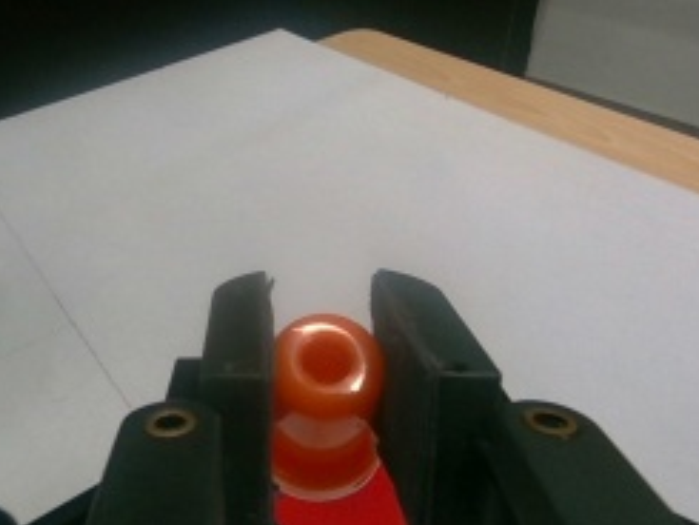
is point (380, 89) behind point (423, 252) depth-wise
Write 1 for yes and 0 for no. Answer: 1
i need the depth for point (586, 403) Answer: Close to 239 mm.
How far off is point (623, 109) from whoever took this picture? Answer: 1657 mm, roughly.
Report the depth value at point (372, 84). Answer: About 464 mm.
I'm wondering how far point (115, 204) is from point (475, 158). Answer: 211 mm or so.
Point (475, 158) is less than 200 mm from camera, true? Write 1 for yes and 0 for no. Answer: 0
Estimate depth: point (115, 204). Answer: Looks like 344 mm.
